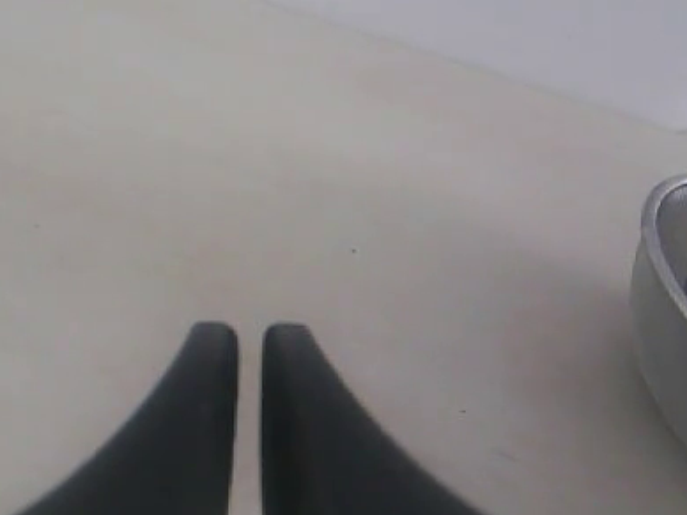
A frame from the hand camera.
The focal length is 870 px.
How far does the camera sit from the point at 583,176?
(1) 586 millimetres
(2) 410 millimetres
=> 1
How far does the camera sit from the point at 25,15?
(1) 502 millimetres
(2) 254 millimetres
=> 1
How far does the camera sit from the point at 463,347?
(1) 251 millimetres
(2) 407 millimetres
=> 2
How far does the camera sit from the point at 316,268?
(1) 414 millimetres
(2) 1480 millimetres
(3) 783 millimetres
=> 1
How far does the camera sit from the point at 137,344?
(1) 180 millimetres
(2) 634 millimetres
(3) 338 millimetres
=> 3
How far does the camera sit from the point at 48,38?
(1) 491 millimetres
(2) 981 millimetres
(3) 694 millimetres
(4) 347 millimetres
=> 1
